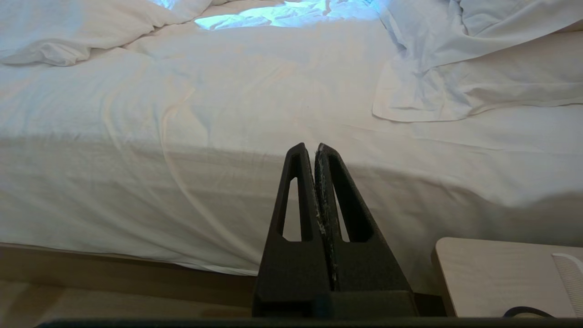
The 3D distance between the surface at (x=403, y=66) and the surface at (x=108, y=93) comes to 0.480 metres.
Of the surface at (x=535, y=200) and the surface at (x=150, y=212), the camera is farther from the surface at (x=150, y=212).
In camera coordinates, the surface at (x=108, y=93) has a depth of 0.457 metres.
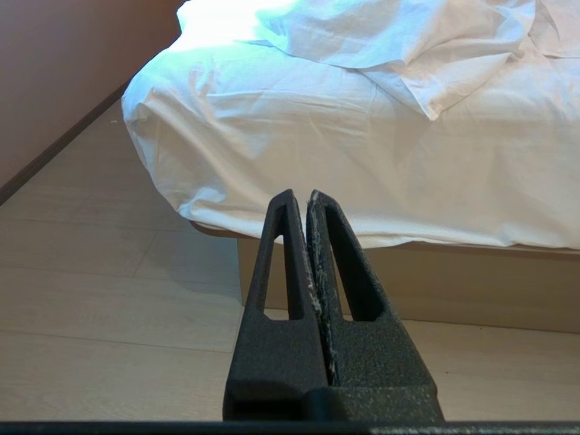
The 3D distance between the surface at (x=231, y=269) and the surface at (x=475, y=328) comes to 0.618 metres.
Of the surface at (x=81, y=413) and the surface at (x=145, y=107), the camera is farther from the surface at (x=81, y=413).
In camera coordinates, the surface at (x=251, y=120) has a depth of 0.627 metres.
